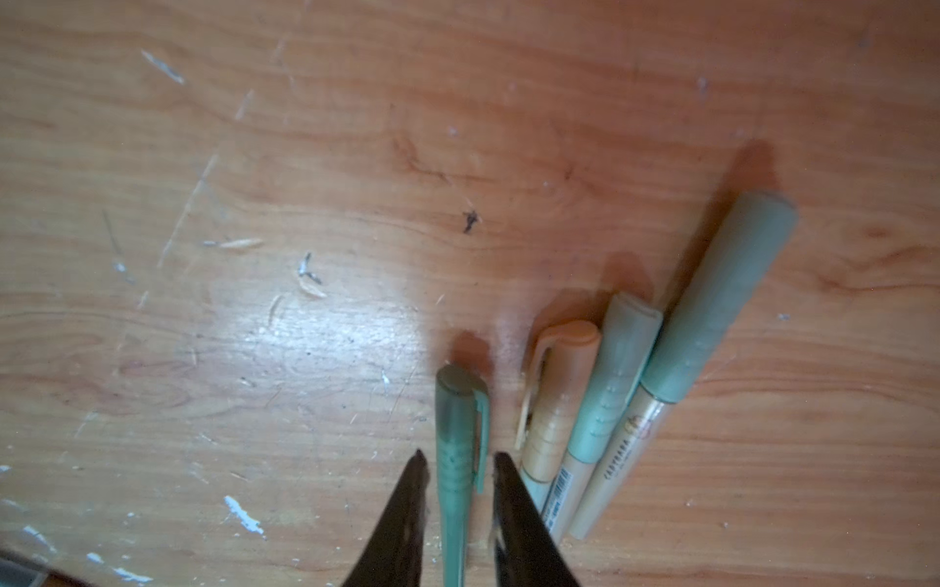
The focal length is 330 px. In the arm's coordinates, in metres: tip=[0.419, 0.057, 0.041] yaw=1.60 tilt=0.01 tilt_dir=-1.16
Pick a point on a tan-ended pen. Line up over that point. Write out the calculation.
Tan-ended pen: at (566, 345)
Spot straight below the gripper: (456, 443)
Offset right in the picture ≈ 0.032 m
Offset up in the picture ≈ 0.030 m
Picture right, in the arm's axes = (cos(yaw), sin(yaw)) = (cos(1.60), sin(1.60)) = (-0.029, 1.000)
Picture up, in the arm's axes = (-sin(yaw), cos(yaw)) = (-1.000, -0.029)
Move = offset right * picture right + offset up * picture up = 0.032 * (-0.029, 1.000) + 0.030 * (-1.000, -0.029) = (-0.031, 0.031) m
New position = tip + move = (0.419, 0.057) + (-0.031, 0.031) = (0.388, 0.088) m
Length of the move = sqrt((-0.031)^2 + 0.031^2) = 0.044 m
Lined up already (within 0.02 m)? 0.044 >= 0.02, so no
